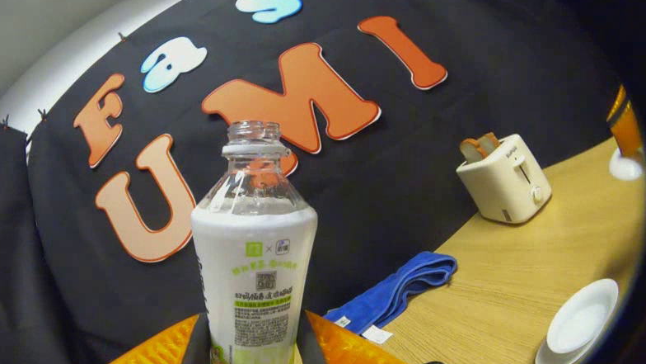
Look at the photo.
From this vantage point, how far off is the bottle at (255, 276)?
around 9 cm
Could you work out the distance between the surface at (259, 200) and the bottle at (255, 276)?
around 3 cm
Is the surface at (324, 360) located more distant from the camera compared to the surface at (92, 27)?
no
In this image, which is closer: the surface at (39, 189) or the surface at (259, 200)?
the surface at (259, 200)
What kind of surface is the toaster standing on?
A light wooden tabletop
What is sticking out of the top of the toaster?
Slices of bread
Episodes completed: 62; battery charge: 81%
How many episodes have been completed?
62 episodes have been completed.
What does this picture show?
A gripper holds a clear bottle with a white label near a wooden table with a toy-like toaster, a blue cloth and a white dish, in front of a black backdrop with large letters.
